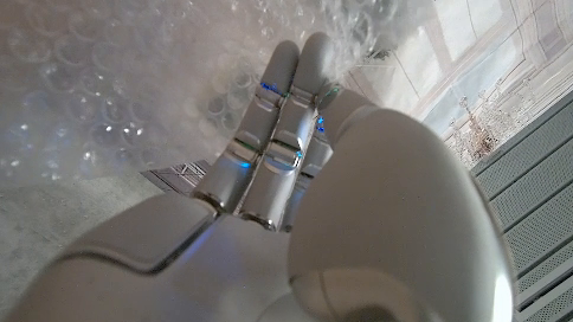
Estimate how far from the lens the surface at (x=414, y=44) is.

I'd estimate 57.4 cm.

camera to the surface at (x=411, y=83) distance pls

60.6 cm.

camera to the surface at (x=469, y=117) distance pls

Roughly 66.4 cm from the viewpoint.

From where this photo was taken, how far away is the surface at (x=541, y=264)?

About 99.0 cm.

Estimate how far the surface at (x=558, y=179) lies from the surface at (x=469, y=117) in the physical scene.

About 100.1 cm apart.

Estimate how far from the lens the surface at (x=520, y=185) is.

It's 128.6 cm away.

